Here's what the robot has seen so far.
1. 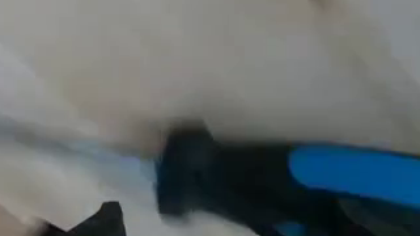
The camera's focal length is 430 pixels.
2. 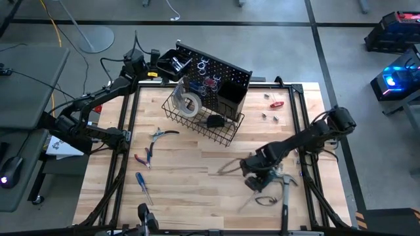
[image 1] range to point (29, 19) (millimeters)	133
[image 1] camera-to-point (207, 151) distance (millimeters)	145
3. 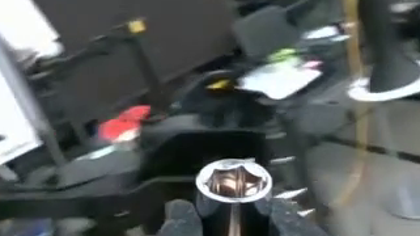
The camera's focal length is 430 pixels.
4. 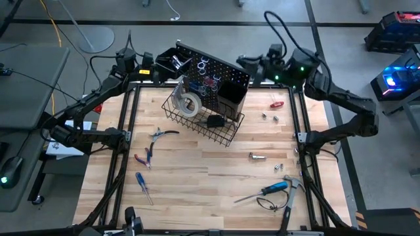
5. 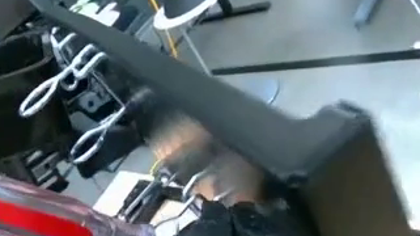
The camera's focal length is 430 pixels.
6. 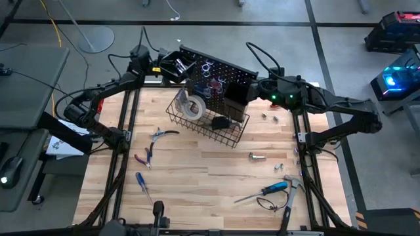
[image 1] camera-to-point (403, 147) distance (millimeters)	129
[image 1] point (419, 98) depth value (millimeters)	120
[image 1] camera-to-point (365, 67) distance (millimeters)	119
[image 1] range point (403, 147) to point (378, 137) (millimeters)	8
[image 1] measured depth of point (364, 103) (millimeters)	124
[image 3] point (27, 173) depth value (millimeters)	2706
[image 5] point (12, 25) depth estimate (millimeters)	3267
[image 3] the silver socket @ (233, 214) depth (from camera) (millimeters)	89
